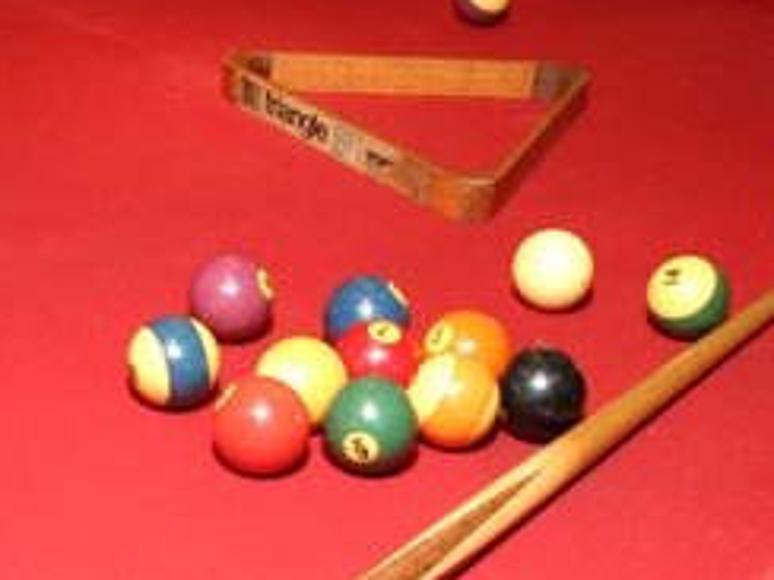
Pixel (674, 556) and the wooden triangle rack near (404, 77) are 0.77 m apart.
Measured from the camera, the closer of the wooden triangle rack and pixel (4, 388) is pixel (4, 388).
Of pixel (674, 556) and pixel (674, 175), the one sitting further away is pixel (674, 175).
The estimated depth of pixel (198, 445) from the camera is 1.82 m.
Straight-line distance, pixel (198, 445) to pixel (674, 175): 0.65 m.
